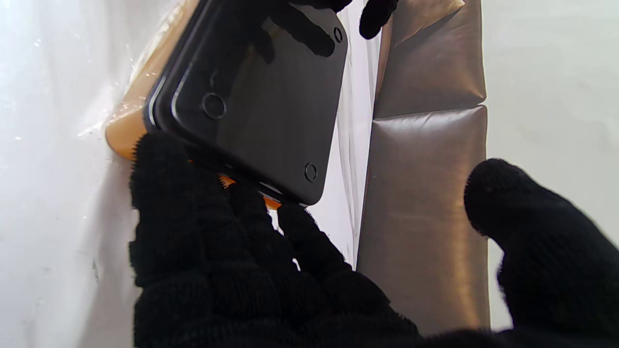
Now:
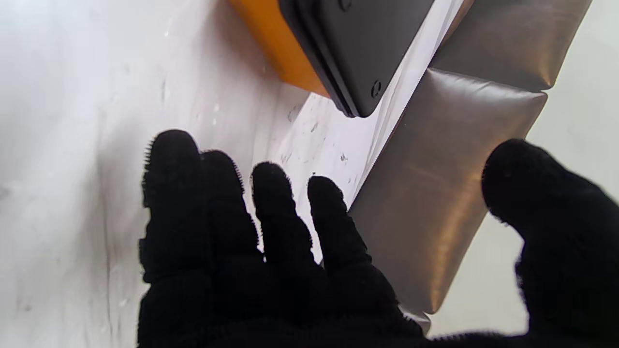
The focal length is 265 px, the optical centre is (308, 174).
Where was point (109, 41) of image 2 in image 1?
[24, 251]
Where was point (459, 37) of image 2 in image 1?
[388, 85]
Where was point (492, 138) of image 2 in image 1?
[456, 161]
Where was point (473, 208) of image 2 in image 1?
[471, 235]
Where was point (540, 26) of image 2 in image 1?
[450, 53]
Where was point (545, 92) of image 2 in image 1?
[482, 104]
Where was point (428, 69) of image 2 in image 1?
[374, 121]
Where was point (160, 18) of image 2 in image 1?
[75, 206]
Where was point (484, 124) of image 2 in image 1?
[443, 151]
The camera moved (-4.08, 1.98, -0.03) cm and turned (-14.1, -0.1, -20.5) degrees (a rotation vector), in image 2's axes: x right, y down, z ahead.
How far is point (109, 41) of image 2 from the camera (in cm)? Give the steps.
Same point in image 1: (24, 251)
Lens distortion: too large to triangulate
Depth ≈ 12.4 cm
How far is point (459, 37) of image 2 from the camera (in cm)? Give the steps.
Same point in image 1: (388, 85)
Lens distortion: small
Corrected for the turn = (388, 85) rotated by (14.1, 0.1, 20.5) degrees = (438, 45)
Shift in x = 438 − 459 = -21 px
Pixels from centre = 438 − 308 = 130 px
Depth = (focal length × move right − pixels from centre × move ahead) / shift = (265 × (-4.08) − 130 × (-0.03)) / (-21) = (-1081.2 − (-3.9)) / (-21) = -1077.3 / (-21) = 51.3 cm
